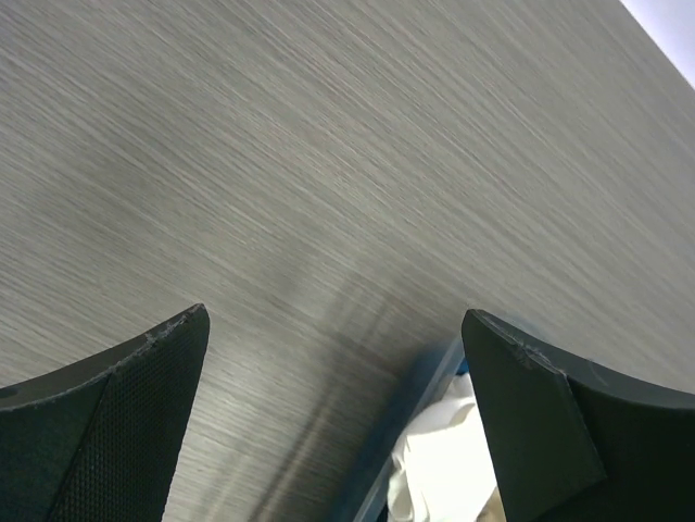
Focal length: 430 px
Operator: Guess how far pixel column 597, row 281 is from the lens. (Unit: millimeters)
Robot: 426 millimetres
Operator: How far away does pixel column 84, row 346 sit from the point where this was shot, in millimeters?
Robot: 252 millimetres
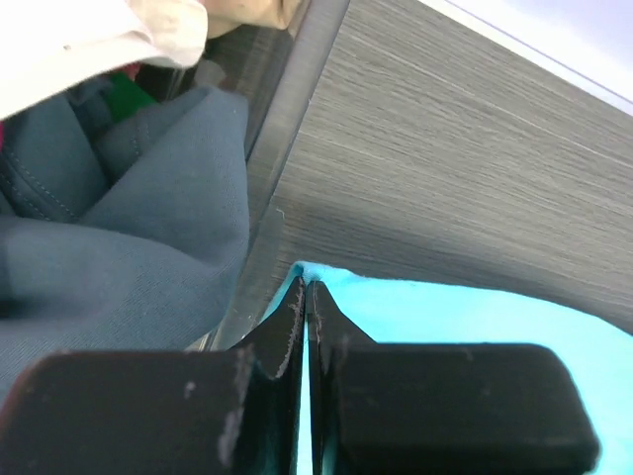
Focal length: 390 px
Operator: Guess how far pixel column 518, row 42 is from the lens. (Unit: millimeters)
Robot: 293 millimetres
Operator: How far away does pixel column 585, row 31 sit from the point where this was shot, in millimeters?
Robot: 267 millimetres
